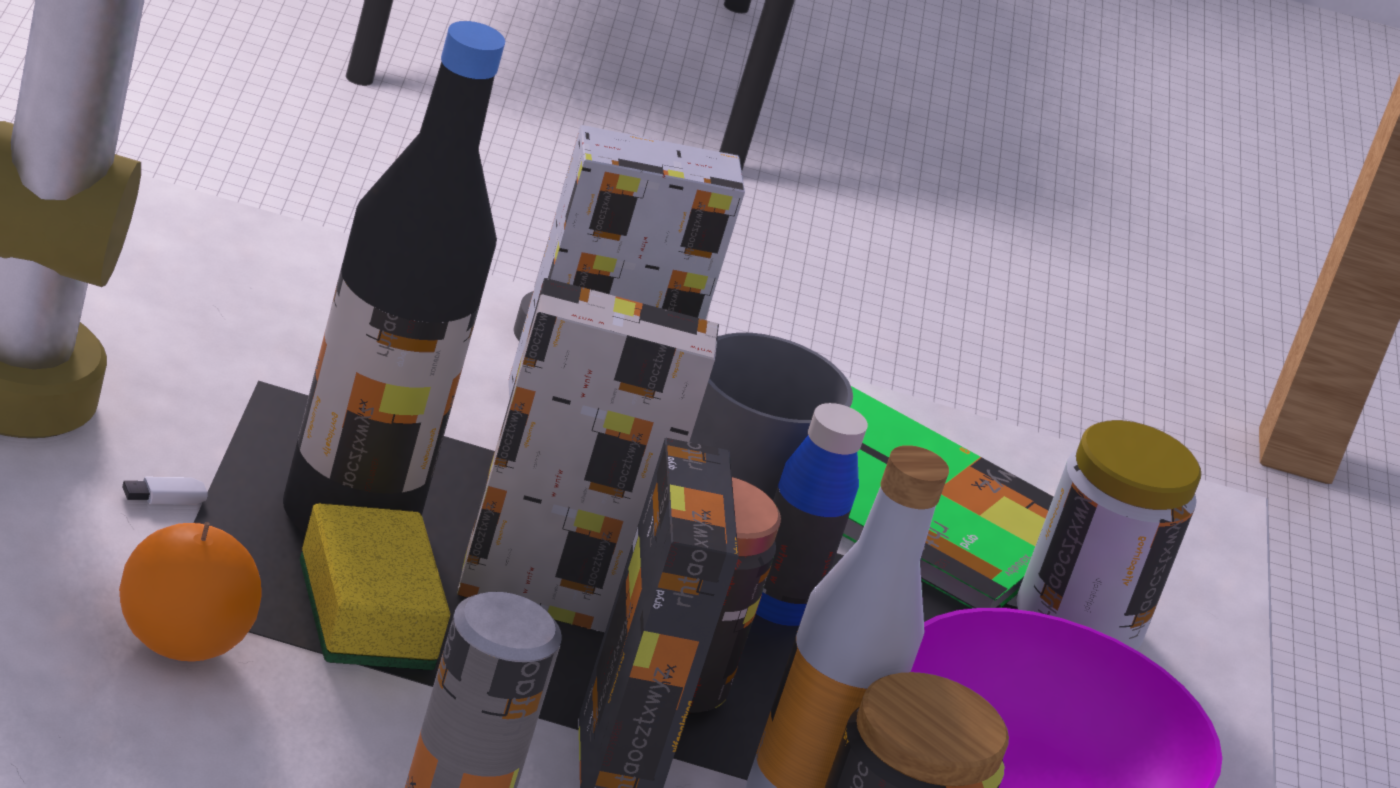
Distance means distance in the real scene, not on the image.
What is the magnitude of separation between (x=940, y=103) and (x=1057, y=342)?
0.469 metres

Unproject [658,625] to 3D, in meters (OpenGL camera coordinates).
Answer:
(-0.020, -0.113, -1.983)

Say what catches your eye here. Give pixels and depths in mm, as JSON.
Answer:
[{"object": "bottle", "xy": [812, 510], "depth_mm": 2214}, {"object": "jar", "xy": [920, 737], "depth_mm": 1967}]

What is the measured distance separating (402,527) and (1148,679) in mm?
416

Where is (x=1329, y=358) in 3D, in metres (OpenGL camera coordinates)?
(0.588, 0.033, -3.806)

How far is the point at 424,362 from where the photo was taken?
7.036 ft

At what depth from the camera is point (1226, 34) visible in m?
4.704

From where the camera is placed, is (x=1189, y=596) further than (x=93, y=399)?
Yes

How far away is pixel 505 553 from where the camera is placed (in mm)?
2179

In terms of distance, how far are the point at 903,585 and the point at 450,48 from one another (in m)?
0.361

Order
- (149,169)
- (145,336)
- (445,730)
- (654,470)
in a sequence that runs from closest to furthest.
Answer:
(445,730)
(654,470)
(145,336)
(149,169)

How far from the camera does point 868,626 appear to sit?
2.001 meters

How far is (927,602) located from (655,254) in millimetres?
251

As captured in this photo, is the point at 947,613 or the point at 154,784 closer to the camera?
the point at 154,784

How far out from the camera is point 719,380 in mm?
2303

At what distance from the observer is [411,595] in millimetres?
2116

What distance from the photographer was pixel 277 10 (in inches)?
162.69

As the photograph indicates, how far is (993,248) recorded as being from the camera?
410.5cm
